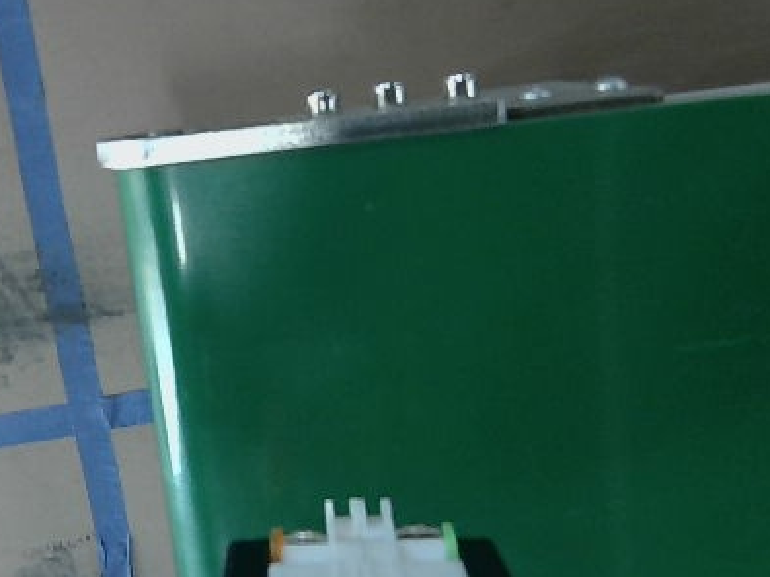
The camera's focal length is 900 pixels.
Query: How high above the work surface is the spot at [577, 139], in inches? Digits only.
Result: 2.8
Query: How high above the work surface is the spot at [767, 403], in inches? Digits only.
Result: 2.8
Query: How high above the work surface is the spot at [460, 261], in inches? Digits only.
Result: 2.8
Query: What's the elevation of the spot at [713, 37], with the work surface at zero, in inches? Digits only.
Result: 0.0
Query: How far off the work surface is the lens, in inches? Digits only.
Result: 9.9
